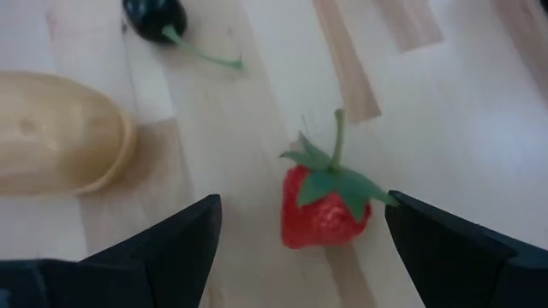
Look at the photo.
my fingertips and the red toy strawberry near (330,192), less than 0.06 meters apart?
Yes

